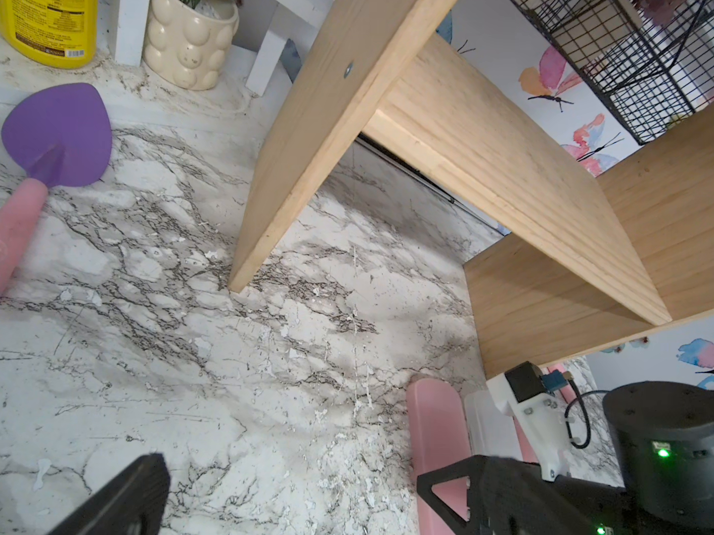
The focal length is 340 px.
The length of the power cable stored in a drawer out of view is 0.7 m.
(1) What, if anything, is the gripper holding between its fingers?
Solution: Nothing
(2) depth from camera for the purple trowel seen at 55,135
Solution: 270 millimetres
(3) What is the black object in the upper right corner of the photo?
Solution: A wire basket
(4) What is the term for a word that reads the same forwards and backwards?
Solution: A palindrome
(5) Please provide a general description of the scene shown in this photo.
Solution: The photo shows a white surface with a dark marbled pattern, on which a light wooden shelf unit stands in front of a wall decorated with butterflies. A tool with a flat, pointed head lies at the left, near a bumpy cream pot and a yellow container. Pink items and black robotic equipment with green lights appear at the lower right, and a black wire basket is visible at the upper right.
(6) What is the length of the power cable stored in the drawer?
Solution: The power cable stored in the drawer is 0.7 m long.
